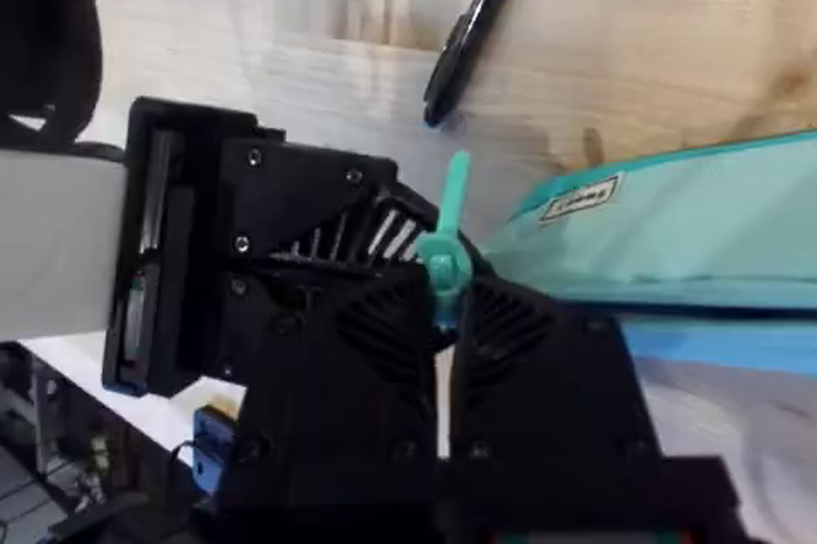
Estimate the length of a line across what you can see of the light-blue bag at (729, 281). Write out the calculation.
Real size ≈ 7.5 cm
Endpoints: (729, 145), (729, 364)
Size in pixels = 364 - 145 = 219 px
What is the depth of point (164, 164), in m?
0.197
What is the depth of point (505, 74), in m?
0.302
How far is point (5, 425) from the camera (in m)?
4.119
